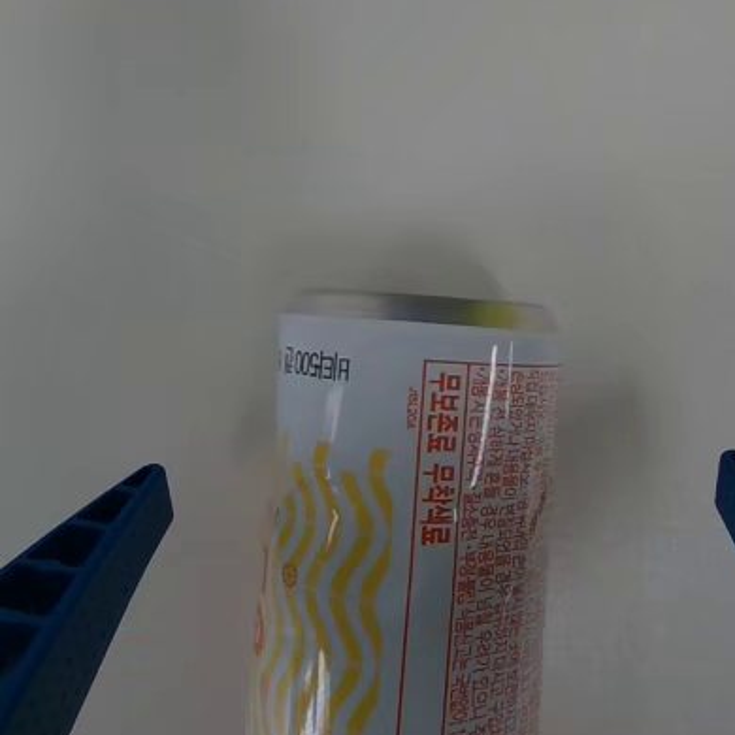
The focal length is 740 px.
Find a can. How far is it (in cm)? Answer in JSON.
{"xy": [404, 568], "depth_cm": 11.1}
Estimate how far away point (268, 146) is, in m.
0.16
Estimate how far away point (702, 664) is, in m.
0.17
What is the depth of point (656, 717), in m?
0.16
